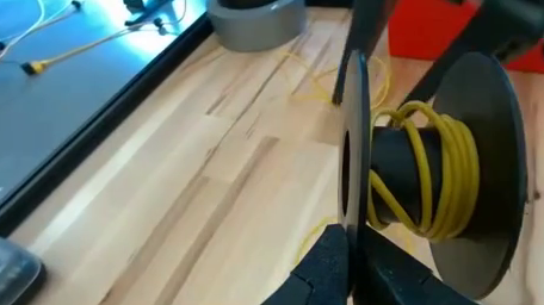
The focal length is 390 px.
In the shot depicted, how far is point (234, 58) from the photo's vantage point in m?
0.534

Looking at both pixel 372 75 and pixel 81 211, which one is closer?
pixel 81 211

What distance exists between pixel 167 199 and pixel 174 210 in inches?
0.69

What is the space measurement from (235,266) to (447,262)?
0.216m

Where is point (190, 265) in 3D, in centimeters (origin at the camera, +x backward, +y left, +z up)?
(-31.6, 6.6, -9.3)

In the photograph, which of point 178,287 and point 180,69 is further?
point 180,69

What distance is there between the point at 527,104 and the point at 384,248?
0.376 meters

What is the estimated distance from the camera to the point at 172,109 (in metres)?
0.479

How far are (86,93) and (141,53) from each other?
1.316 ft

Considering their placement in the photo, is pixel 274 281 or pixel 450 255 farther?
pixel 274 281

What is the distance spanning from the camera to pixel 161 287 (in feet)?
1.008

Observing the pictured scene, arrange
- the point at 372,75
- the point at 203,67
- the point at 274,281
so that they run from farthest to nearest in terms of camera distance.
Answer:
1. the point at 203,67
2. the point at 372,75
3. the point at 274,281

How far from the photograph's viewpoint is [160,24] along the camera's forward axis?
2.522m

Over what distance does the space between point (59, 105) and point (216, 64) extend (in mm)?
1818

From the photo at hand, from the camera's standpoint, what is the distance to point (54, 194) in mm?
411

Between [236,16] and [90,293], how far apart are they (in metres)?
0.366

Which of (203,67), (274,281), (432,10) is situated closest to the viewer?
(274,281)

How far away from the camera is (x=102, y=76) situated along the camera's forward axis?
2.184m

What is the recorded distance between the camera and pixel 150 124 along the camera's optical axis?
1.527 ft

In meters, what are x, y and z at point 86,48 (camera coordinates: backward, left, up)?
(-2.468, 1.118, 0.628)

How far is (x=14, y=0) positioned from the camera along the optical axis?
3242mm

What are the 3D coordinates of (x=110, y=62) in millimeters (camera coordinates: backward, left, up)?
(-2283, 906, 504)

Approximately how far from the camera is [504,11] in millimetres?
163
